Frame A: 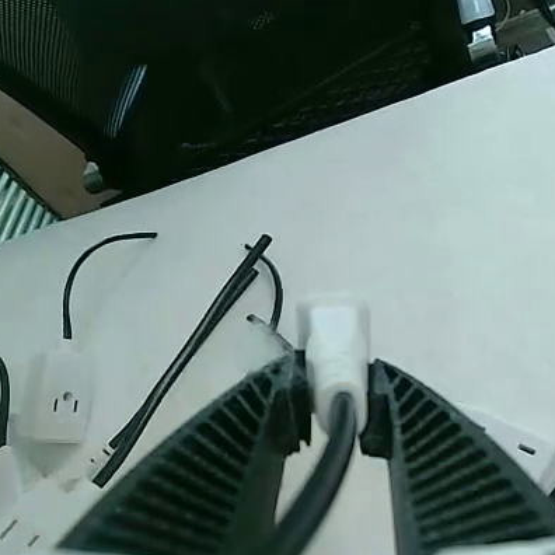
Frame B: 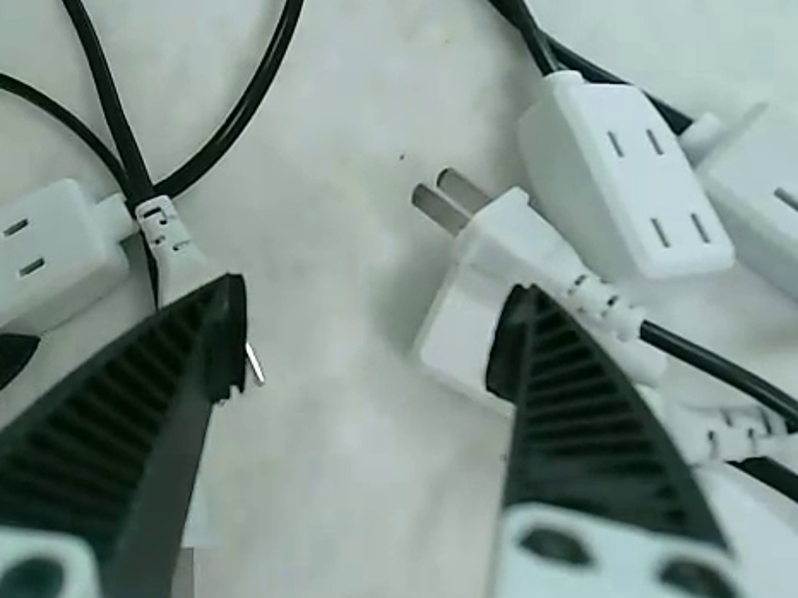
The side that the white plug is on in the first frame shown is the left.
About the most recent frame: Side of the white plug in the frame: right.
